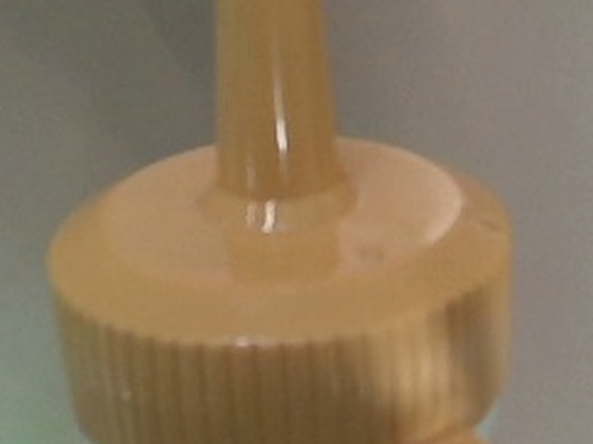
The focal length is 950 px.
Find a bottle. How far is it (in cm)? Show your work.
Location: (285, 300)
Endpoints: (60, 322), (508, 322)
Size in the image = 508 - 60 = 448 px
Actual size: about 4.5 cm
Depth = focal length * actual size / size in the image = 950 * 4.5 / 448 = 9.5 cm
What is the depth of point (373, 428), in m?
0.090
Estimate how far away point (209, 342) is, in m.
0.085
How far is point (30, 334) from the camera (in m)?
0.400
